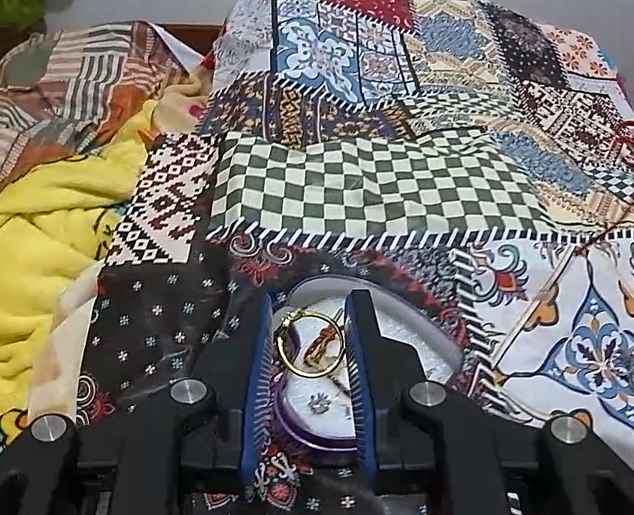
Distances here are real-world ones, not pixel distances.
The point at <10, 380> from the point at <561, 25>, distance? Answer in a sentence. In the real scene, the point at <10, 380> and the point at <561, 25> are separated by 183.2 centimeters, point to point.
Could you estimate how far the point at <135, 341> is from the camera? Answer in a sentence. From where the picture was taken, the point at <135, 341> is about 26.3 centimeters away.
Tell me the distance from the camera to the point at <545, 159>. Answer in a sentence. The camera is separated from the point at <545, 159> by 42.2 centimeters.
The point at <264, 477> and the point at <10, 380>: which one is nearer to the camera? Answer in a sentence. Comparing the point at <264, 477> and the point at <10, 380>, the smaller distance from the camera belongs to the point at <264, 477>.
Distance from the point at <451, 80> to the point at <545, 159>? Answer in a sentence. Measured in 3D, the distance from the point at <545, 159> to the point at <451, 80> is 25.2 centimeters.
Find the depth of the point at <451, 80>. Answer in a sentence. The distance between the lens and the point at <451, 80> is 61.5 centimeters.
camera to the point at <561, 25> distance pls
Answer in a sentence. By my estimate, the point at <561, 25> is 137.6 centimeters from the camera.
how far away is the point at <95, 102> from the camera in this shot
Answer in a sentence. The camera is separated from the point at <95, 102> by 77.2 centimeters.
